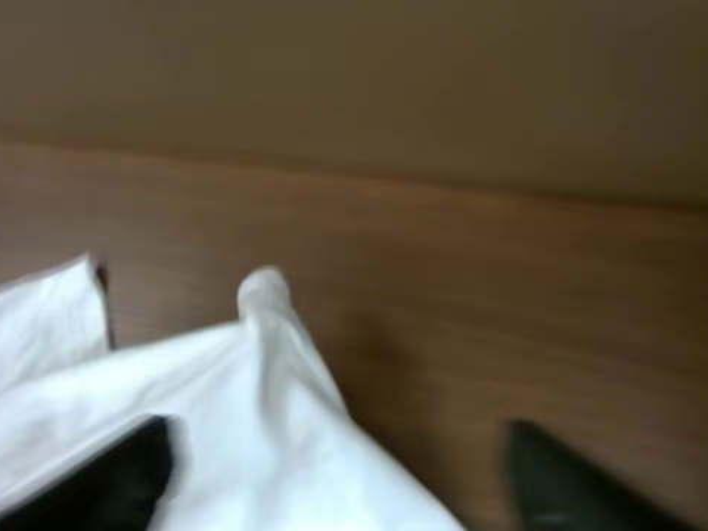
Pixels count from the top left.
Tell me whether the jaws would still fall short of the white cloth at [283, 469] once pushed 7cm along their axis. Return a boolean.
True
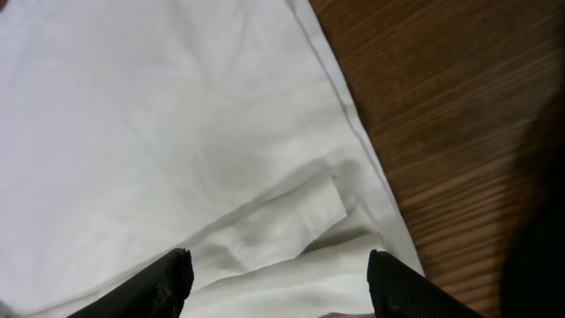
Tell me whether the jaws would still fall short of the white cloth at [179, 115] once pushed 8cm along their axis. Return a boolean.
True
